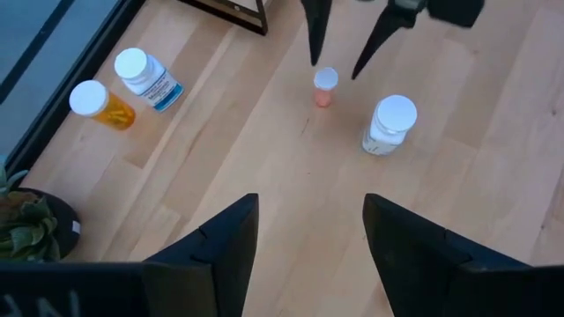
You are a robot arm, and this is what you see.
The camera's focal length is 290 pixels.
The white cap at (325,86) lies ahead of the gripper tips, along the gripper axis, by 23 cm.
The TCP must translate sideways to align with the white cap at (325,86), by 4 cm right.
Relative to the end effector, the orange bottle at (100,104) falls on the left.
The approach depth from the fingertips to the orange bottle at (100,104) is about 24 cm.
